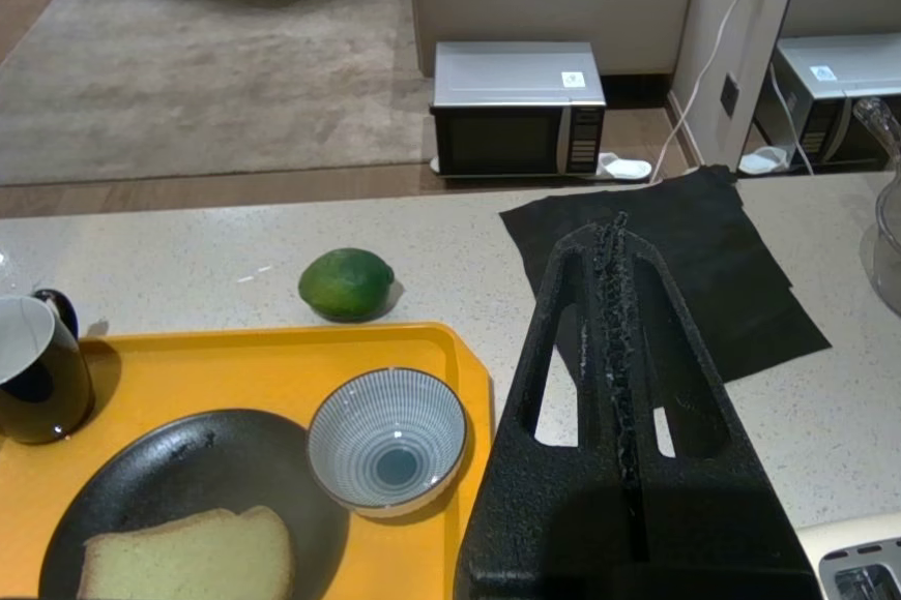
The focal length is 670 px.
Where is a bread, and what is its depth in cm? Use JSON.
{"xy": [210, 560], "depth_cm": 45.3}
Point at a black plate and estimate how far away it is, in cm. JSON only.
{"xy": [220, 459], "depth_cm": 51.5}
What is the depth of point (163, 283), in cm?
64.2
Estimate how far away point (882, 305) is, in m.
0.67
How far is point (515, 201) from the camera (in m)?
0.75
